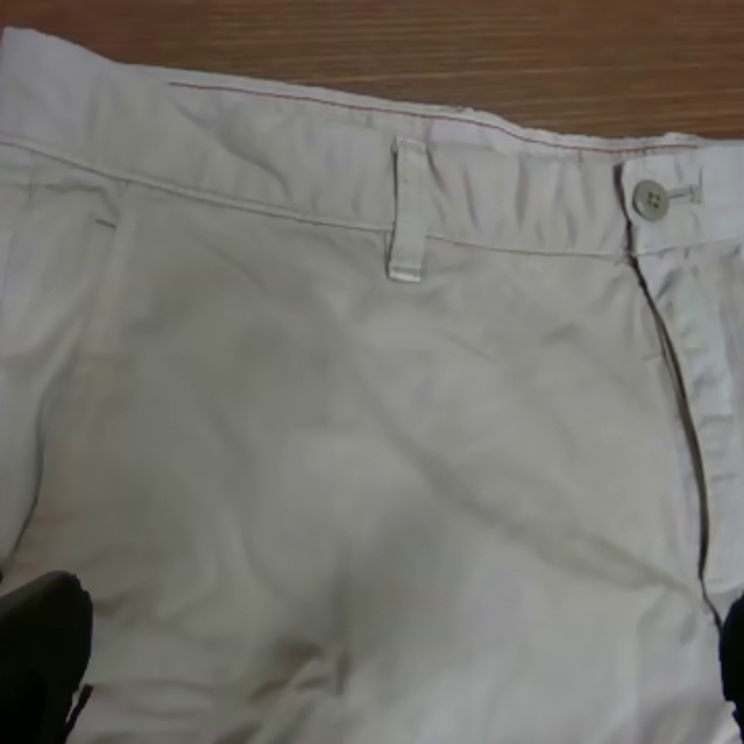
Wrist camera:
Question: Test item: indicate whether the waistband @ [273, 147] is located left or right of the gripper.
Answer: Left

Question: Estimate the straight-line distance from the gripper tips to the shorts @ [416, 420]. In cm, please. Roughly is fine.
Answer: 15 cm

Question: What's the forward offset of the waistband @ [273, 147] from the fingertips along the tool axis? In cm, please. Roughly is fine.
Answer: 20 cm

